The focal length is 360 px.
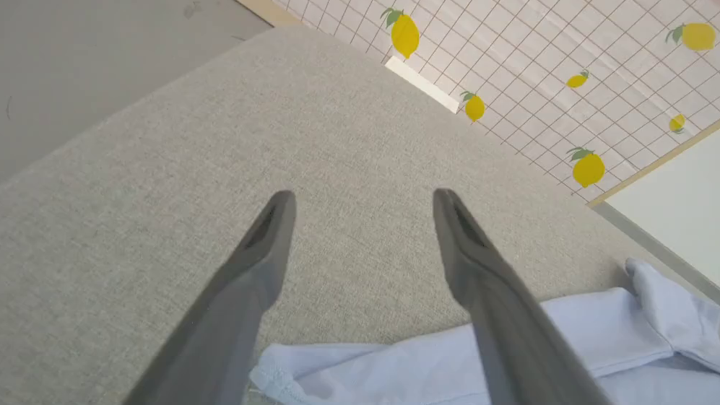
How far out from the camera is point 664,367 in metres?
0.302

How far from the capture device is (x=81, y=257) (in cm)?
17.6

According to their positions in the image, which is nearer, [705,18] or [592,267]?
[592,267]

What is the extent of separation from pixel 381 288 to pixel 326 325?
0.149 feet

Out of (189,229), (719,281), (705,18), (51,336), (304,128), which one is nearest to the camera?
(51,336)

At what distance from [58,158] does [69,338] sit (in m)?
0.109

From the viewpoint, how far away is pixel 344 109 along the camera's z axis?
0.327 metres

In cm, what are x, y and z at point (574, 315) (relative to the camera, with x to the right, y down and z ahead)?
(17.1, 9.1, 29.4)

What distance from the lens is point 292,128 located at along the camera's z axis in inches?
11.27

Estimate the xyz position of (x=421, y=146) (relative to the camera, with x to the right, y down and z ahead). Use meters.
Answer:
(0.059, -0.054, 0.345)

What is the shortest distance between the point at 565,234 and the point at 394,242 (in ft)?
0.710

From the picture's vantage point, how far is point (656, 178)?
0.998m

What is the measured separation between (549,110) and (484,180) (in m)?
0.581

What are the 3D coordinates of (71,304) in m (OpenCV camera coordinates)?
(-0.135, 0.048, 0.164)

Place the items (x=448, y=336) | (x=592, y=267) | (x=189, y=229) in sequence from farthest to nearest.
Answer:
(x=592, y=267) → (x=448, y=336) → (x=189, y=229)

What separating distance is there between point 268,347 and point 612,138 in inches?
35.53

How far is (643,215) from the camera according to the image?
3.578 feet

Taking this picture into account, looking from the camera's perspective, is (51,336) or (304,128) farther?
(304,128)

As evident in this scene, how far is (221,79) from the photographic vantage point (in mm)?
296

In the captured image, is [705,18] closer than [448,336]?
No

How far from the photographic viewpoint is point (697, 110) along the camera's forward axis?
71.0 centimetres

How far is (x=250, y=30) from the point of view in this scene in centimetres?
86.7
